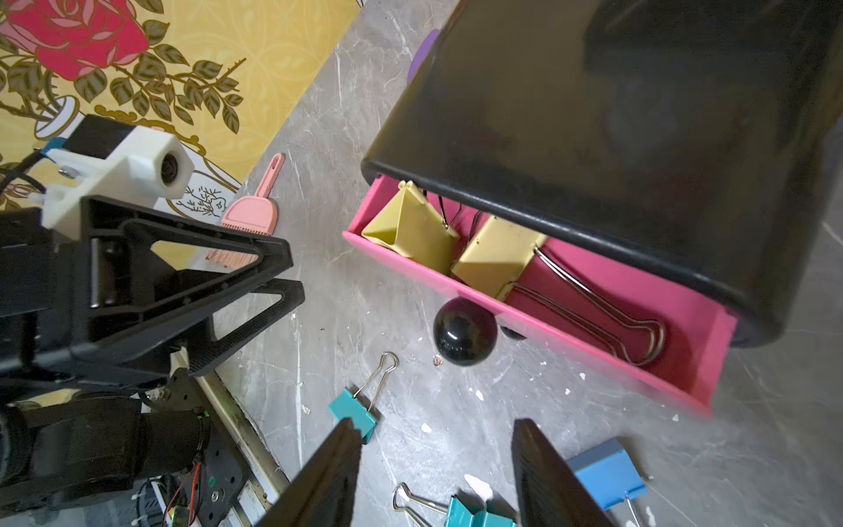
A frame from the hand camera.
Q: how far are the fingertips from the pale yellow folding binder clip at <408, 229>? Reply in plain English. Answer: Straight-line range from the fingertips to the pale yellow folding binder clip at <408, 229>: 8.3 cm.
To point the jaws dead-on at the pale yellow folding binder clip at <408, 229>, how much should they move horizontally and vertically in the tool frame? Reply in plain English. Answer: In the gripper's own frame, pointing the fingers straight at the pale yellow folding binder clip at <408, 229> calls for a shift of 1.2 cm left and 3.8 cm up.
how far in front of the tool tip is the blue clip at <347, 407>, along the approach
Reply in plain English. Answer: The blue clip at <347, 407> lies ahead of the gripper tips, along the gripper axis, by 14.7 cm.
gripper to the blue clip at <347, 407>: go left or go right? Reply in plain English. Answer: For alignment with the blue clip at <347, 407>, the direction of travel is left.
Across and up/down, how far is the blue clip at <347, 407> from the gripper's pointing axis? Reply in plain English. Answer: The alignment correction needed for the blue clip at <347, 407> in the end effector's frame is 8.7 cm left and 16.9 cm down.
